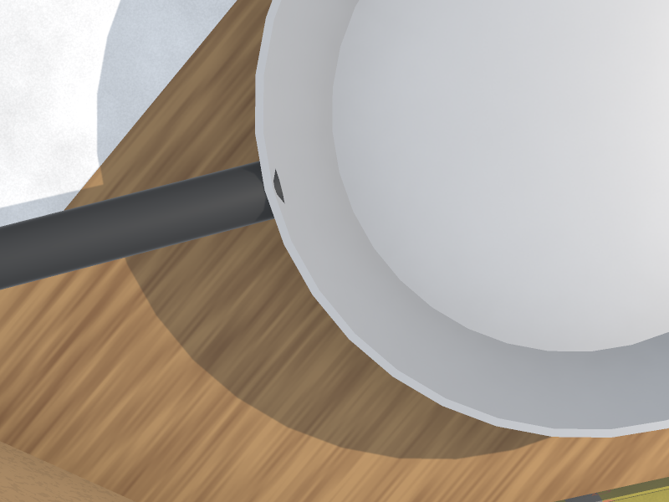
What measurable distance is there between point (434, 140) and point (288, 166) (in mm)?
64

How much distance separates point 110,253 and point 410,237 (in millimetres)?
119

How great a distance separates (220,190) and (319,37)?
0.073 meters

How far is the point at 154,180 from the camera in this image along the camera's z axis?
0.638 meters

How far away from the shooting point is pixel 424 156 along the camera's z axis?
0.631m

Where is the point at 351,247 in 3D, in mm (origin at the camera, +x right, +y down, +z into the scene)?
(7, -1, 622)

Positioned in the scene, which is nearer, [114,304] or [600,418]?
[600,418]

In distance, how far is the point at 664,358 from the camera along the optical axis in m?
0.621

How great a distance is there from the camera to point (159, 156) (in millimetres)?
638

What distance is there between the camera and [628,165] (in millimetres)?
630

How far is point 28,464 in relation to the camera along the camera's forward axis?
0.629m

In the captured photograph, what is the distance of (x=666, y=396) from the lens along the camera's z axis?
1.978 ft

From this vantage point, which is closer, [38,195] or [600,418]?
[600,418]

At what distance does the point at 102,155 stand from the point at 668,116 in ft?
0.721

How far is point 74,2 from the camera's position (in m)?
0.636

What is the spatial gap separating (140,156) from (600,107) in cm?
17.9

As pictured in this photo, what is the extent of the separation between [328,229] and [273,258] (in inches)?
1.35

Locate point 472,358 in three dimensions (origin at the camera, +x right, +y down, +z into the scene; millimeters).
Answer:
(52, 41, 619)

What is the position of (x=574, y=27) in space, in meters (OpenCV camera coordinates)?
(0.092, -0.086, 0.628)

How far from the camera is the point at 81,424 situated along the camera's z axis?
0.643m
